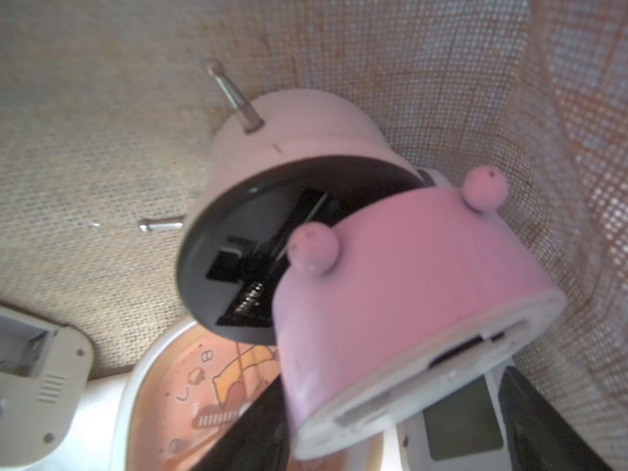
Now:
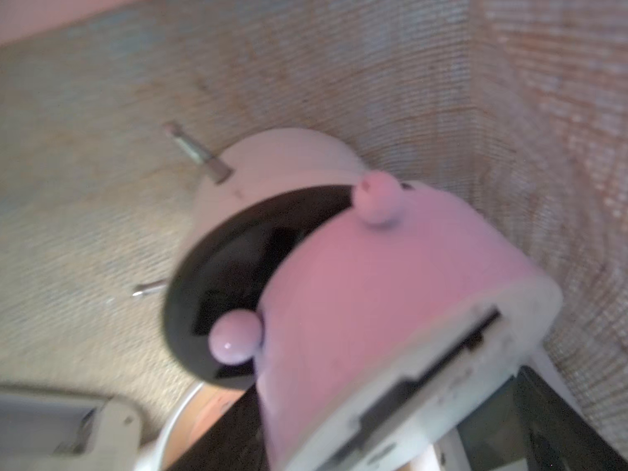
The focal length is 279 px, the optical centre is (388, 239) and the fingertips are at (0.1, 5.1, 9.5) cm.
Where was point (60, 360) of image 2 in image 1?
[22, 273]
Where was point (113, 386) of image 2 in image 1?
[70, 313]
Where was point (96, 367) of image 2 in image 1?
[59, 290]
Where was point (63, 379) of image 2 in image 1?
[19, 294]
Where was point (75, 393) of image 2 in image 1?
[27, 312]
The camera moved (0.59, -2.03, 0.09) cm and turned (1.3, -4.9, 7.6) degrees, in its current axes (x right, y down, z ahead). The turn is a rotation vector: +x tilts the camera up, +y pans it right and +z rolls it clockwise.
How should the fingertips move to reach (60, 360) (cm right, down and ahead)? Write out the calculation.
In image 1: (22, 273)
Lens distortion: small, but non-square pixels can throw off triangulation
Depth ≈ 14.8 cm
Right of the camera ≈ -17.5 cm
Down from the camera ≈ 6.0 cm
From the fingertips = (right, down, depth) − fingertips = (-17.5, 6.0, 14.8) − (0.1, 5.1, 9.5) = (-17.6, 0.9, 5.3) cm
Would the fingertips close on that exact spot? no
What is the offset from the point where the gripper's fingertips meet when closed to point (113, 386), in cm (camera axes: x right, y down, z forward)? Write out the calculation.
In image 1: (70, 313)
Lens distortion: small, but non-square pixels can throw off triangulation
Depth ≈ 16.4 cm
Right of the camera ≈ -16.3 cm
Down from the camera ≈ 8.1 cm
From the fingertips = (right, down, depth) − fingertips = (-16.3, 8.1, 16.4) − (0.1, 5.1, 9.5) = (-16.4, 3.0, 6.9) cm
Would the fingertips close on that exact spot? no
